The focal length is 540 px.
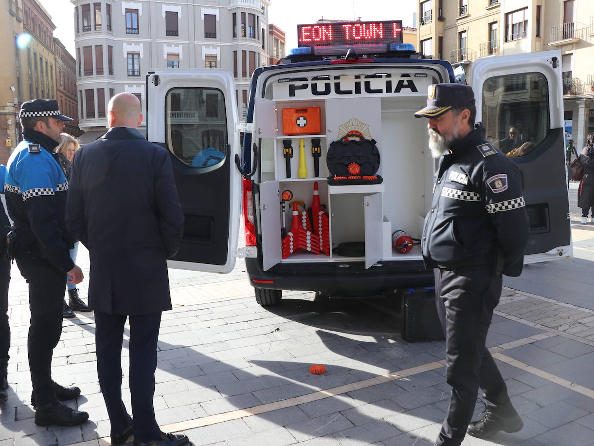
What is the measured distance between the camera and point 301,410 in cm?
359

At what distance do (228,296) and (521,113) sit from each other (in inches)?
149

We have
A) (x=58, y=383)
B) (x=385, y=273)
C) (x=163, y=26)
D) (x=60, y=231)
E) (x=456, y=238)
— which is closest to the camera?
(x=456, y=238)

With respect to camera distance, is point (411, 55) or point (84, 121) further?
point (84, 121)

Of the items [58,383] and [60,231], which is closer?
[60,231]

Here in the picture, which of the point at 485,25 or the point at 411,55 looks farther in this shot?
the point at 485,25

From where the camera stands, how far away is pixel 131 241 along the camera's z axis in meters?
2.94

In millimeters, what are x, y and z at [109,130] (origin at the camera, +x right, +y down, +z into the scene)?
(-1039, -512, 3016)

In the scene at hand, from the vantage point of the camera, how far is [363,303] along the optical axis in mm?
6142

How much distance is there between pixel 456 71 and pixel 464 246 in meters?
2.70

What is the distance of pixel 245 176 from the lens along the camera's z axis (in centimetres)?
494

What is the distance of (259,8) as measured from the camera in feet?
164

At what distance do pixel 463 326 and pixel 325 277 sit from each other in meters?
2.15

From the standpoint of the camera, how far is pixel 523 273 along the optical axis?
7.16 meters

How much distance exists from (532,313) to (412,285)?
160cm

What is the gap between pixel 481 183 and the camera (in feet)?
8.90

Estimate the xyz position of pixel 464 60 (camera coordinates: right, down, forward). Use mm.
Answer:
(12553, -12169, 39938)

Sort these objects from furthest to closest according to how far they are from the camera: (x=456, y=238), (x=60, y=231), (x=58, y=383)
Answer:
(x=58, y=383)
(x=60, y=231)
(x=456, y=238)

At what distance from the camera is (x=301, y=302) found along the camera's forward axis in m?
6.18

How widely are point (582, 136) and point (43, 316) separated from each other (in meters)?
37.3

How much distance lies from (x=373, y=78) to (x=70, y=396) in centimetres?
395

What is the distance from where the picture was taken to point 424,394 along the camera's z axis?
3.76 metres

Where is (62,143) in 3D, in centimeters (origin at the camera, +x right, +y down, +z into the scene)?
(-241, -81, 561)
